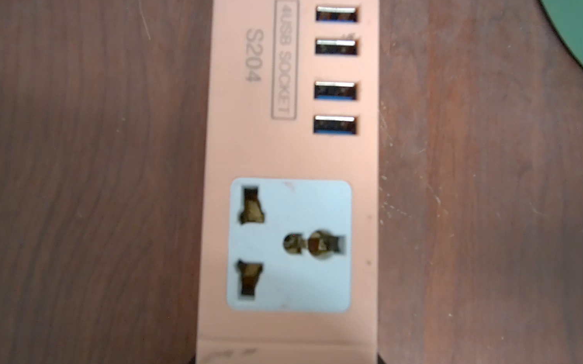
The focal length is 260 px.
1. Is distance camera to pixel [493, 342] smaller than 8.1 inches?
Yes.
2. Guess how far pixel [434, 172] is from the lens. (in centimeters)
Approx. 13.5 centimeters.
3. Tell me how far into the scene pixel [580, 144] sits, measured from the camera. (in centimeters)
Approx. 16.9 centimeters.
